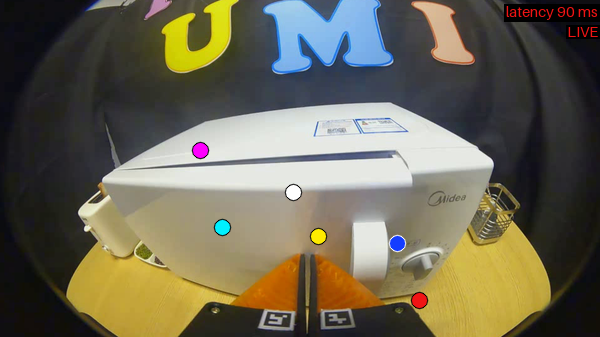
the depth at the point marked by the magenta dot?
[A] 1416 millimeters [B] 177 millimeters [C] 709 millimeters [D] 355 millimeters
[B] 177 millimeters
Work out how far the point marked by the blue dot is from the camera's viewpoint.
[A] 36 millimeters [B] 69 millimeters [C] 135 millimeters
[C] 135 millimeters
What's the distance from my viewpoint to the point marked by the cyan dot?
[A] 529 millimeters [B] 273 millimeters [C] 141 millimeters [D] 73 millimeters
[C] 141 millimeters
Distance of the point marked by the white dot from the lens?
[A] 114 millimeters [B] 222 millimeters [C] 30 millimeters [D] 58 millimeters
[A] 114 millimeters
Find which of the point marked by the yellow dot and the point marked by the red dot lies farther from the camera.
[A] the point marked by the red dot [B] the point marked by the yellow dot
[A] the point marked by the red dot
